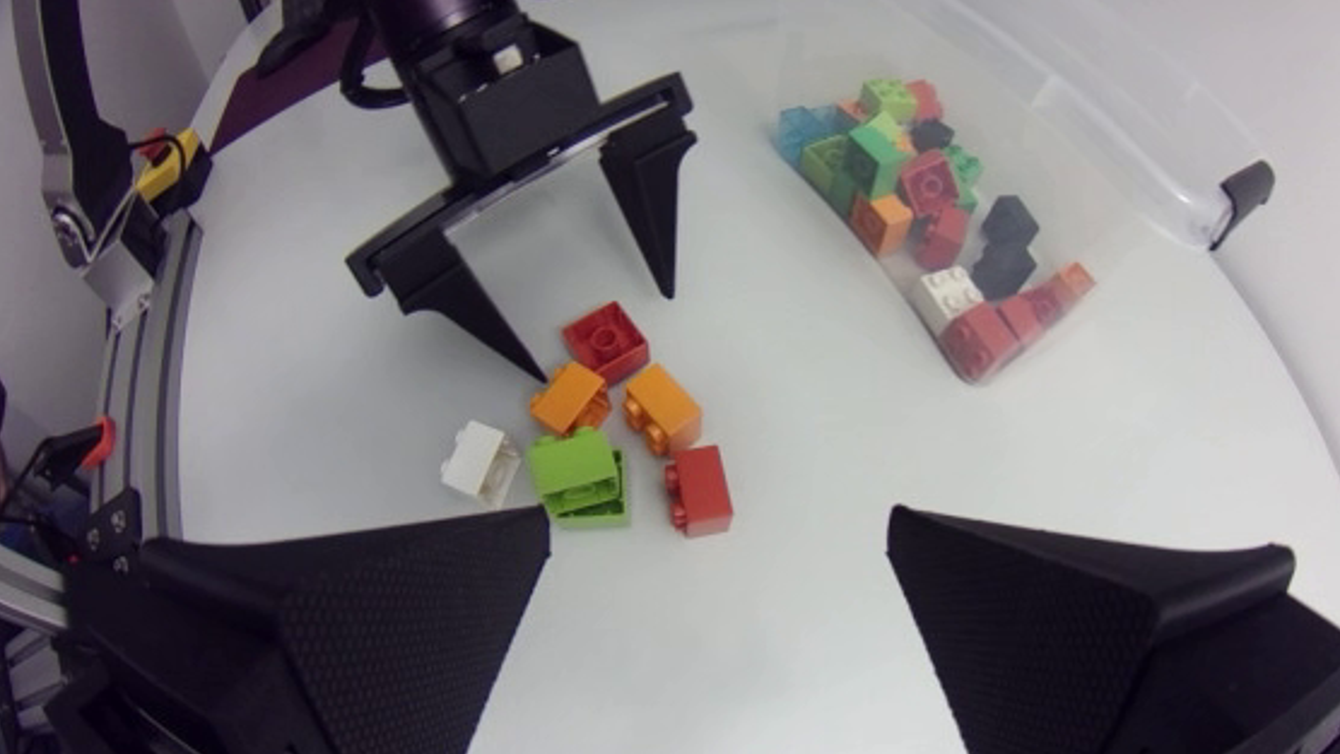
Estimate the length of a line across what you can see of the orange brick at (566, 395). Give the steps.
Physical size ~ 3.0 cm
Endpoints: (550, 379), (596, 425)
Apparent size = sqrt((596 - 550)**2 + (425 - 379)**2) = 65 px
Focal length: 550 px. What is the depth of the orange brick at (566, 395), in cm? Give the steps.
Distance = focal length * physical size / apparent size = 550 * 3.0 / 65 = 25.4 cm
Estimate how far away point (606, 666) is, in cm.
21.0
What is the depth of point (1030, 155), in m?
0.176
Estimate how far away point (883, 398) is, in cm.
28.1
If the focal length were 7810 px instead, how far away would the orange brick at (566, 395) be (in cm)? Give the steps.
Distance = focal length * physical size / apparent size = 7810 * 3.0 / 65 = 360.5 cm
